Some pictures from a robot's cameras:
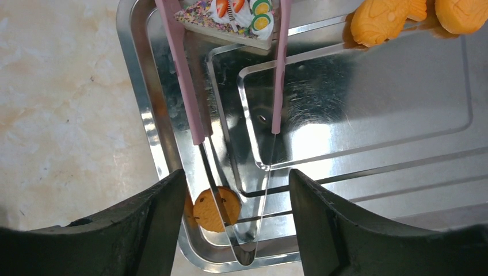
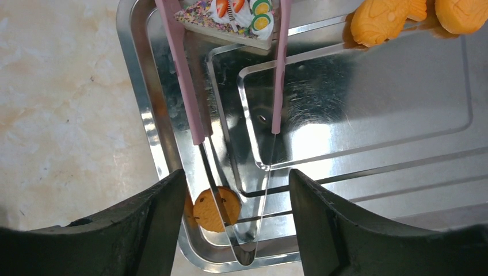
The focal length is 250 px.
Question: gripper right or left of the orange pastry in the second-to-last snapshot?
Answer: left

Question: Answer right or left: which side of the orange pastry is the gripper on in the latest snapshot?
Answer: left

